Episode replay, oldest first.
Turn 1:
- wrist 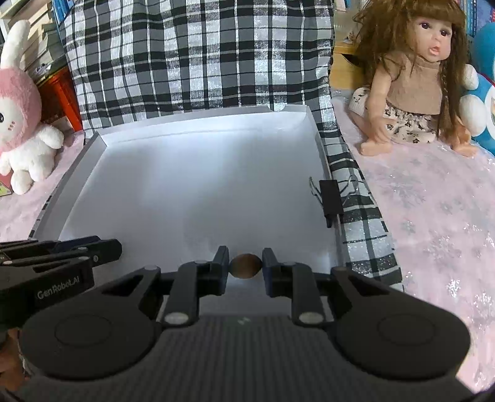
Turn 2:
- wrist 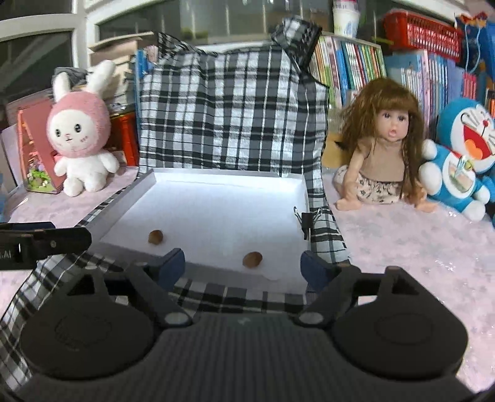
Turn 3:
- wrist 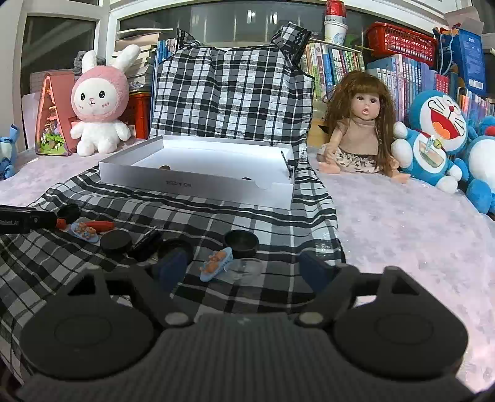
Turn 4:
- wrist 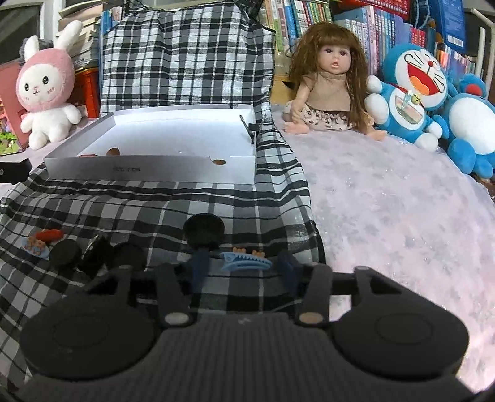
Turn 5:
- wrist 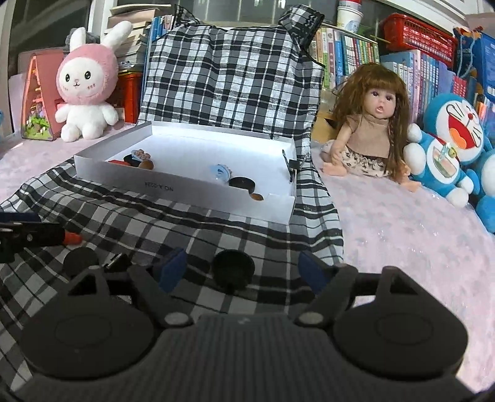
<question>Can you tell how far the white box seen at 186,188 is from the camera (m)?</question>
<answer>0.244 m</answer>
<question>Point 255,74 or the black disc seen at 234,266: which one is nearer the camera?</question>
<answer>The black disc seen at 234,266</answer>
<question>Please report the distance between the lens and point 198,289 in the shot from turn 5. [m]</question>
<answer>0.161 m</answer>
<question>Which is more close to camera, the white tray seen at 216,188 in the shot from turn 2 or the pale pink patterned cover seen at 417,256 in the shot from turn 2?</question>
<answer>The pale pink patterned cover</answer>
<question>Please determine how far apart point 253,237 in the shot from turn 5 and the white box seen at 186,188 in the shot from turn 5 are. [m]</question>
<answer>0.090 m</answer>
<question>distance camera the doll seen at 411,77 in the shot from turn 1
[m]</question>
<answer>0.200 m</answer>
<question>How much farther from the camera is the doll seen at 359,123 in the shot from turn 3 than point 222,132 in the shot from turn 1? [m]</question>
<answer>0.158 m</answer>
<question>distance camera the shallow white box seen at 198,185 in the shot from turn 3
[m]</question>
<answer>0.297 m</answer>
